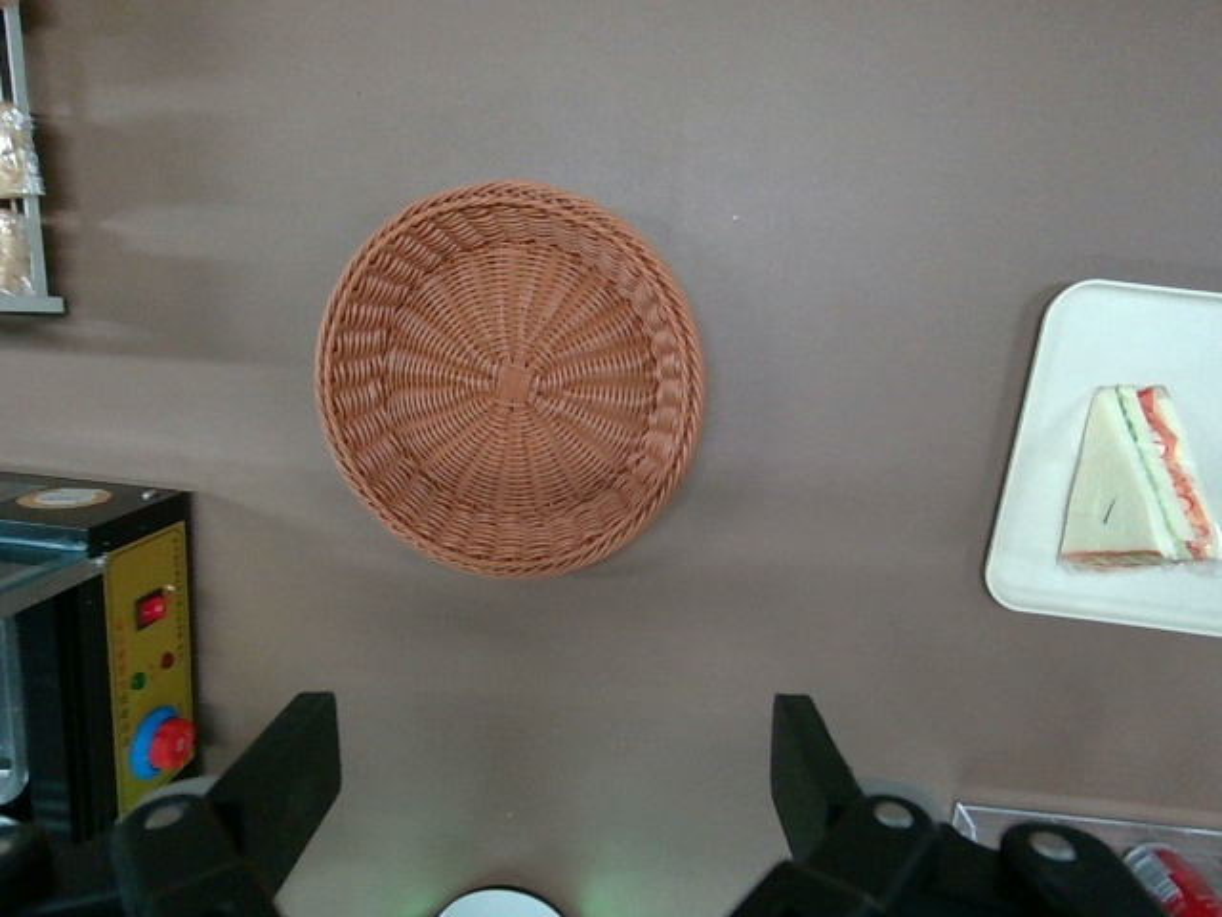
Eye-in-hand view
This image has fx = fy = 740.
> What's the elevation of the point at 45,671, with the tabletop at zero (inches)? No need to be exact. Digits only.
5
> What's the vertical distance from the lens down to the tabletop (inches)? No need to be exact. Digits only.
24
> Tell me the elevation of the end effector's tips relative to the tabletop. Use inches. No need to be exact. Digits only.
18
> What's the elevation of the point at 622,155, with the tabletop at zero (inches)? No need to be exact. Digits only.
0
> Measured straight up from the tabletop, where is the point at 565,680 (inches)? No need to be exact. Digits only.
0
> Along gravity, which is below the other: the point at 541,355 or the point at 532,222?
point at 541,355
